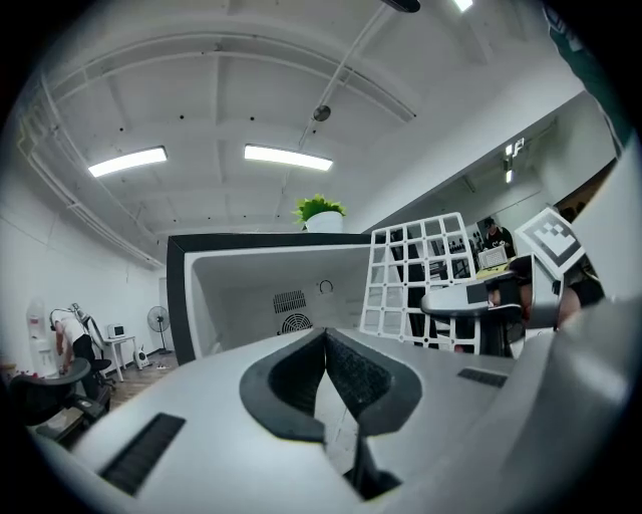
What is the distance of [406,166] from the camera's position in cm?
222.1

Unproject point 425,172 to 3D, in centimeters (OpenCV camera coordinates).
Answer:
(168.4, -131.3, 196.4)

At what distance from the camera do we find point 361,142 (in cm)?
252.5

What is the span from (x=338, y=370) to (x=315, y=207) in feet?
1.169

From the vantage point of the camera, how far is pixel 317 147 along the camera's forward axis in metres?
2.502

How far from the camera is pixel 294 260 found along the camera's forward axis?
23.9 cm

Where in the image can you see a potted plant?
(322, 210)

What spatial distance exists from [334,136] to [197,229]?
4623 mm

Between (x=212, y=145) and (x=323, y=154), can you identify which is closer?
(x=212, y=145)

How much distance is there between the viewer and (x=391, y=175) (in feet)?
8.244

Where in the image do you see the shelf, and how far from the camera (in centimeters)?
(416,277), 29.8 centimeters

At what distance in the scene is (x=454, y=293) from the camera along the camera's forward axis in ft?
0.405

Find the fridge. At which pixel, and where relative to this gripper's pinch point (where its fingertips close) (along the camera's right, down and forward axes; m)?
[250,291], offset (-0.180, 0.039, 0.233)

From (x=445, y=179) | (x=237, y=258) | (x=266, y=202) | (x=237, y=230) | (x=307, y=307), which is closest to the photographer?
(x=237, y=258)

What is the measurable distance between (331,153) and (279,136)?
3.549ft

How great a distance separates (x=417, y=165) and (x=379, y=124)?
1037mm

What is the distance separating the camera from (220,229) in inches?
166.11

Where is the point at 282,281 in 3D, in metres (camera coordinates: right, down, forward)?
(-0.101, 0.073, 0.387)

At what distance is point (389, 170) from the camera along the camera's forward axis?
8.292 feet

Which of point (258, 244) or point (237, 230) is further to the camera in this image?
point (237, 230)
